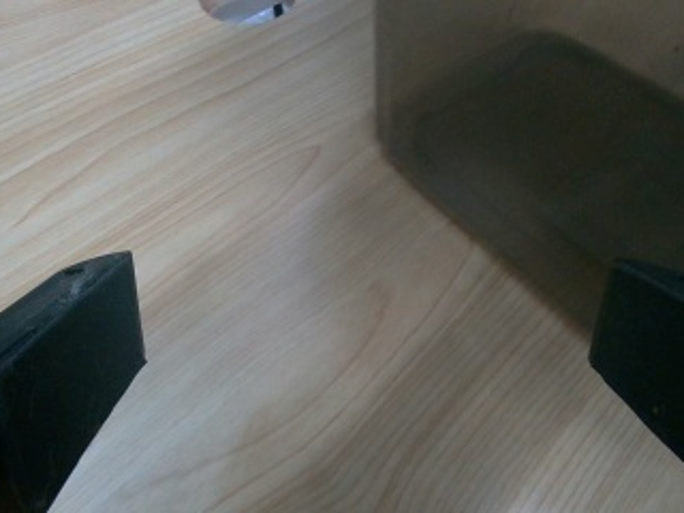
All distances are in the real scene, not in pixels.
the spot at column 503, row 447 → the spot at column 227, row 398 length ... 3.2 inches
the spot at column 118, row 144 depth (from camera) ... 7.3 inches
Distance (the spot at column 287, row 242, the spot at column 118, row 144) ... 3.3 inches
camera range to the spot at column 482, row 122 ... 7.8 inches
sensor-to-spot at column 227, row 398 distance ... 5.4 inches
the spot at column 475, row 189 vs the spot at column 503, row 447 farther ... the spot at column 475, row 189
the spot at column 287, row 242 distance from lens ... 6.5 inches
